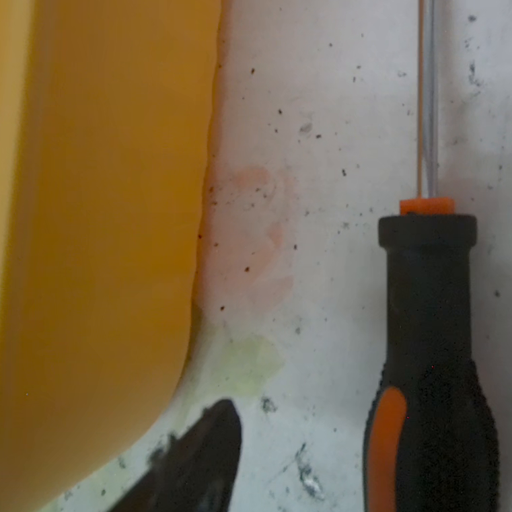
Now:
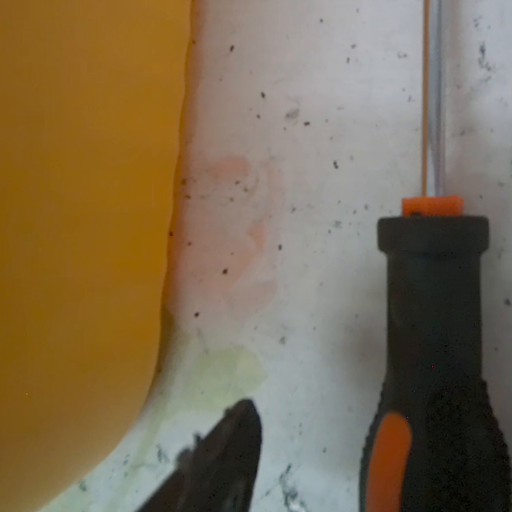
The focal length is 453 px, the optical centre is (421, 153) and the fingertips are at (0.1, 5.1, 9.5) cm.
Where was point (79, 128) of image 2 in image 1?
[126, 141]
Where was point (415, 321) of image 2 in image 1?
[411, 309]
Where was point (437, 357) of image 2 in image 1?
[429, 339]
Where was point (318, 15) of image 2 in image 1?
[328, 40]
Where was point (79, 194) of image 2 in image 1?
[126, 197]
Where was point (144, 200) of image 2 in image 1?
[177, 204]
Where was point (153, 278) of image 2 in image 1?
[184, 276]
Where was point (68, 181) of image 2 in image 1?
[117, 186]
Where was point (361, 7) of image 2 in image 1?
[365, 32]
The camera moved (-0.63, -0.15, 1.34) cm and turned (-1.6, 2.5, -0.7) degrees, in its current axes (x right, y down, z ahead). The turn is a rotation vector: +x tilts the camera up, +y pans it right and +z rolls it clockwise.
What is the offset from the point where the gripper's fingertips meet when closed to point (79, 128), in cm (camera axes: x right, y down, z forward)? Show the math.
In image 1: (126, 141)
Lens distortion: small
Corrected for the turn = (126, 141) rotated by (1.6, -2.5, 0.7) degrees = (97, 124)
Disparity in x = 97 - 79 = 18 px
Pixels from centre = 97 - 421 = -324 px
Depth = (focal length · move right - pixels from centre · move ahead) / disparity = (453 · (-0.63) - (-324) · 1.34) / 18 = (-285.39 - (-434.16)) / 18 = 148.77 / 18 = 8.3 cm
Right of the camera = (x - centre x) · depth / focal length = (79 - 421) · 8.3 / 453 = -6.3 cm
Down from the camera = (y - centre y) · depth / focal length = (128 - 153) · 8.3 / 453 = -0.5 cm
Offset = (right, down, depth) - fingertips = (-6.3, -0.5, 8.3) - (0.1, 5.1, 9.5) = (-6.4, -5.6, -1.2) cm
Between the fingers? no
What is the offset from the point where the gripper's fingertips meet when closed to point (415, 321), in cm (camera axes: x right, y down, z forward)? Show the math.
In image 1: (411, 309)
Lens distortion: small
Corrected for the turn = (411, 309) rotated by (1.6, -2.5, 0.7) degrees = (390, 295)
Disparity in y = 295 - 321 = -26 px
Pixels from centre = 295 - 153 = 142 px
Depth = (focal length · move down - pixels from centre · move ahead) / disparity = (453 · (-0.15) - 142 · 1.34) / (-26) = (-67.95 - 190.28) / (-26) = -258.23 / (-26) = 9.9 cm
Right of the camera ≈ -0.1 cm
Down from the camera ≈ 3.4 cm
Offset = (right, down, depth) - fingertips = (-0.1, 3.4, 9.9) - (0.1, 5.1, 9.5) = (-0.2, -1.7, 0.4) cm
Between the fingers? maybe
